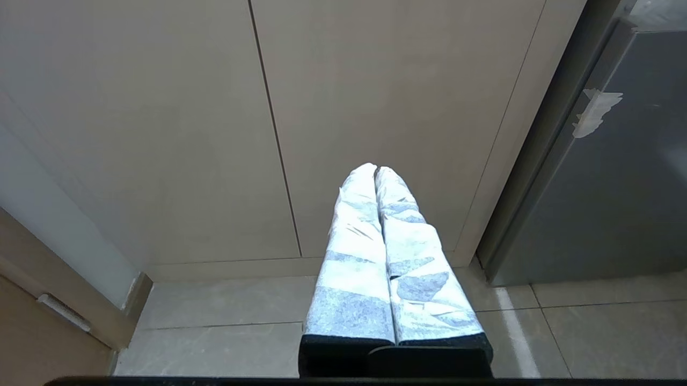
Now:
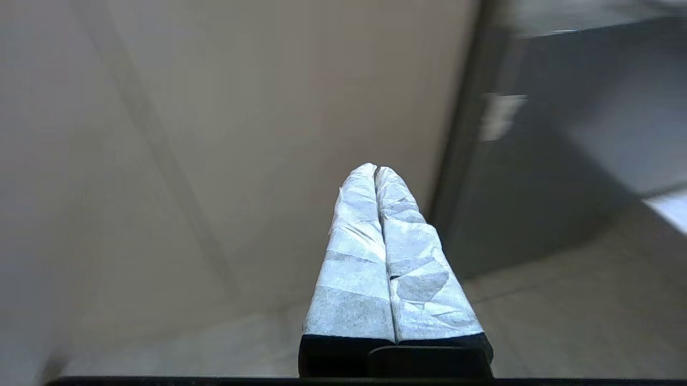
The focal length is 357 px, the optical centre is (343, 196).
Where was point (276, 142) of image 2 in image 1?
[364, 114]
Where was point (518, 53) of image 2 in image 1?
[623, 49]
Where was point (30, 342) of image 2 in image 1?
[130, 261]
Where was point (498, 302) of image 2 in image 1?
[554, 312]
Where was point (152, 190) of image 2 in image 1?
[250, 143]
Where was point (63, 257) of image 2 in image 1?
[169, 191]
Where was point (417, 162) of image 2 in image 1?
[494, 153]
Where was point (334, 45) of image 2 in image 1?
[435, 26]
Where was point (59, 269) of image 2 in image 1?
[164, 202]
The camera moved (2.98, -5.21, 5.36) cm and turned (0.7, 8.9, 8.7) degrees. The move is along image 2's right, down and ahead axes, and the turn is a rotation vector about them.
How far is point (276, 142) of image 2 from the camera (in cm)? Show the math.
Match in image 1: (364, 114)
Lens distortion: small
Corrected for the turn = (364, 114) rotated by (-0.7, -8.9, -8.7) degrees = (296, 120)
Disparity in y = 120 - 142 = -22 px
Pixels from centre = 120 - 196 = -76 px
Depth = (focal length * move down - pixels from centre * move ahead) / disparity = (357 * (-5.21) - (-76) * 5.36) / (-22) = (-1859.97 - (-407.36)) / (-22) = -1452.61 / (-22) = 66.0 cm
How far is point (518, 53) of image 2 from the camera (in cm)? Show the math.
Match in image 1: (623, 49)
Lens distortion: small
Corrected for the turn = (623, 49) rotated by (-0.7, -8.9, -8.7) degrees = (520, 35)
Disparity in y = 35 - 53 = -18 px
Pixels from centre = 35 - 196 = -161 px
Depth = (focal length * move down - pixels from centre * move ahead) / disparity = (357 * (-5.21) - (-161) * 5.36) / (-18) = (-1859.97 - (-862.96)) / (-18) = -997.01 / (-18) = 55.4 cm
